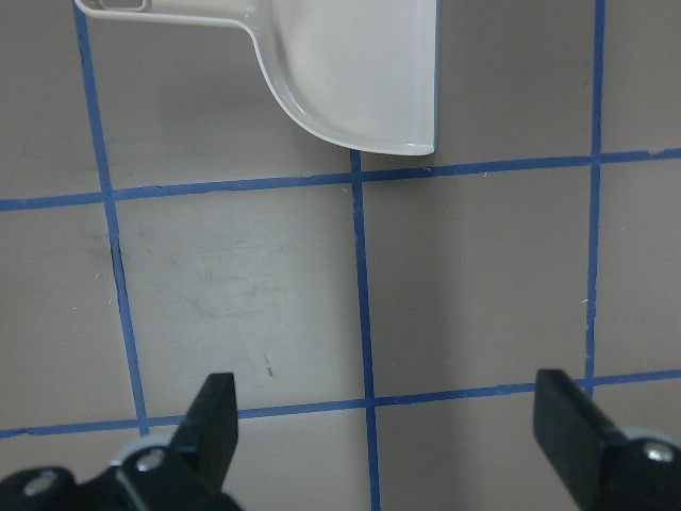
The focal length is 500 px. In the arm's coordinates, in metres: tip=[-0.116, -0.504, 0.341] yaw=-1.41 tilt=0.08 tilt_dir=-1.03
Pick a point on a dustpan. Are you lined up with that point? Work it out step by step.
Dustpan: pixel (348, 66)
Going straight down, the gripper lands at: (344, 233)
Gap right in the image ≈ 0.006 m
Gap up in the image ≈ 0.155 m
Image right, in the arm's axes = (cos(yaw), sin(yaw)) = (cos(-1.41), sin(-1.41)) = (0.160, -0.987)
Image up, in the arm's axes = (-sin(yaw), cos(yaw)) = (0.987, 0.160)
Move = gap right × image right + gap up × image up = 0.006 × (0.160, -0.987) + 0.155 × (0.987, 0.160) = (0.154, 0.019) m
Goal = tip + move = (-0.116, -0.504) + (0.154, 0.019) = (0.038, -0.485) m
Distance to move = √(0.154² + 0.019²) = 0.155 m
Lined up (within 0.02 m)? 0.155 ≥ 0.02, so no
